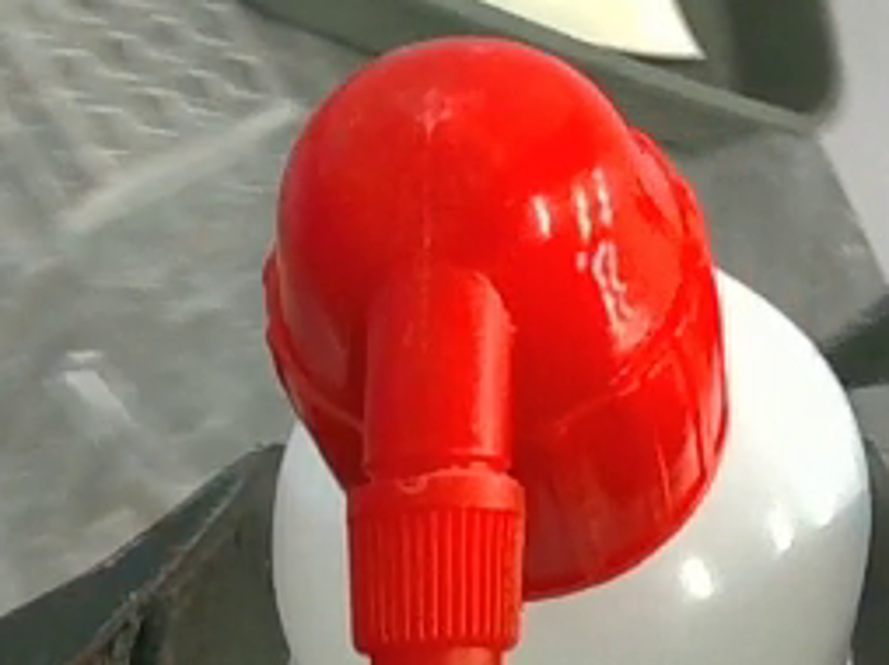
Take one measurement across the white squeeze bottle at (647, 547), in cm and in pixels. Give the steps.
Real size ≈ 5.7 cm
Endpoints: (289, 634), (867, 494)
Size in the image = √((867 − 289)² + (634 − 494)²) = 595 px
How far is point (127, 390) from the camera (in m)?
0.397
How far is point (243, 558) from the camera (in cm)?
12.3
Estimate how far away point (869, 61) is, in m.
0.781
